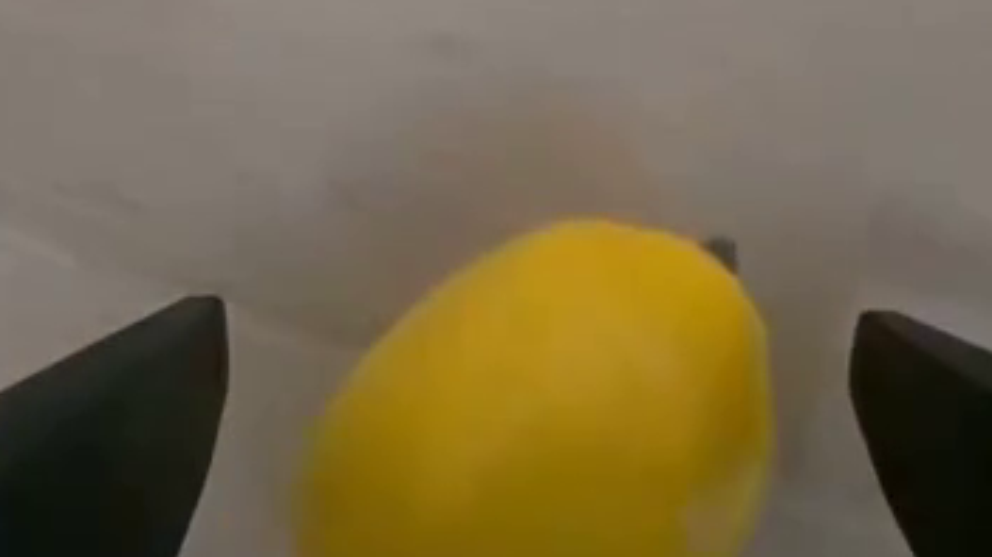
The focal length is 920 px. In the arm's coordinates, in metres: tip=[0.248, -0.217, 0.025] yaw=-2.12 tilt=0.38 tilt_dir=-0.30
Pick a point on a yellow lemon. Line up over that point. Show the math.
Yellow lemon: at (541, 448)
Where the gripper would land: (556, 339)
Error right in the picture ≈ -0.001 m
Error up in the picture ≈ -0.010 m
Picture right, in the arm's axes = (cos(yaw), sin(yaw)) = (cos(-2.12), sin(-2.12)) = (-0.522, -0.853)
Picture up, in the arm's axes = (-sin(yaw), cos(yaw)) = (0.853, -0.522)
Move = error right × picture right + error up × picture up = -0.001 × (-0.522, -0.853) + (-0.010) × (0.853, -0.522) = (-0.008, 0.006) m
Target = tip + move = (0.248, -0.217) + (-0.008, 0.006) = (0.240, -0.211) m
Distance to move = √((-0.008)² + 0.006²) = 0.010 m
Lined up already (within 0.02 m)? 0.010 < 0.02, so yes
